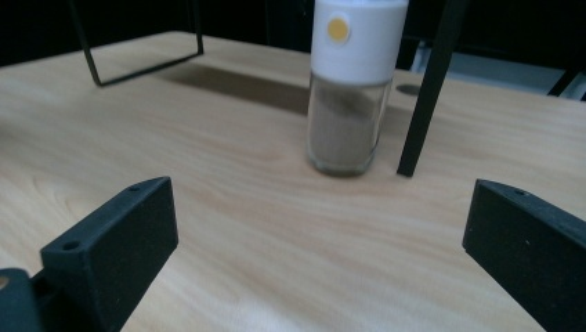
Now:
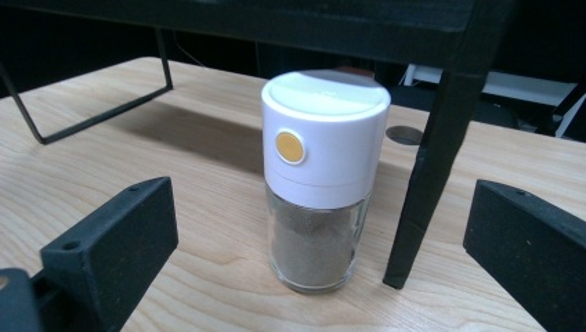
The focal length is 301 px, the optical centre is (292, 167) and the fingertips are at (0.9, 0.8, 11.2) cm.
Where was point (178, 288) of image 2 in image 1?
[234, 172]
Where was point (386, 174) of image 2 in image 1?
[395, 113]
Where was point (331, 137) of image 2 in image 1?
[370, 18]
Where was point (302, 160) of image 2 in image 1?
[346, 40]
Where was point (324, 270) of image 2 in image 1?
[353, 148]
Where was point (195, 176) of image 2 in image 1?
[234, 109]
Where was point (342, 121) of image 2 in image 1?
[376, 7]
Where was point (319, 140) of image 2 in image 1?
[362, 20]
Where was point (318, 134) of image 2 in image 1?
[361, 16]
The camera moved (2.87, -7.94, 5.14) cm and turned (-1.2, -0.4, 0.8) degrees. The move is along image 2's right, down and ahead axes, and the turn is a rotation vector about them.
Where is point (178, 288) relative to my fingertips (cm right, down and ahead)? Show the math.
Same point in image 1: (234, 172)
Lens distortion: small
With the camera's turn undone = (234, 172) rotated by (1.2, 0.4, -0.8) degrees = (236, 166)
Disparity in y = 166 - 288 = -122 px
Pixels from centre = 166 - 167 = -1 px
Depth = (focal length * move down - pixels from centre * move ahead) / disparity = (301 * (-7.94) - (-1) * 5.14) / (-122) = (-2389.94 - (-5.14)) / (-122) = -2384.8 / (-122) = 19.5 cm
Right of the camera = (x - centre x) * depth / focal length = (178 - 292) * 19.5 / 301 = -7.4 cm
Down from the camera = (y - centre y) * depth / focal length = (288 - 167) * 19.5 / 301 = 7.8 cm
Offset = (right, down, depth) - fingertips = (-7.4, 7.8, 19.5) - (0.9, 0.8, 11.2) = (-8.3, 7.0, 8.3) cm
Between the fingers? no
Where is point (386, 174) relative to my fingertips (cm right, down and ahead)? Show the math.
Same point in image 1: (395, 113)
Lens distortion: small
With the camera's turn undone = (395, 113) rotated by (1.2, 0.4, -0.8) degrees = (397, 105)
Disparity in y = 105 - 174 = -69 px
Pixels from centre = 105 - 167 = -62 px
Depth = (focal length * move down - pixels from centre * move ahead) / disparity = (301 * (-7.94) - (-62) * 5.14) / (-69) = (-2389.94 - (-318.68)) / (-69) = -2071.26 / (-69) = 30.0 cm
Right of the camera = (x - centre x) * depth / focal length = (386 - 292) * 30.0 / 301 = 9.4 cm
Down from the camera = (y - centre y) * depth / focal length = (174 - 167) * 30.0 / 301 = 0.7 cm
Offset = (right, down, depth) - fingertips = (9.4, 0.7, 30.0) - (0.9, 0.8, 11.2) = (8.5, -0.1, 18.8) cm
Between the fingers? no
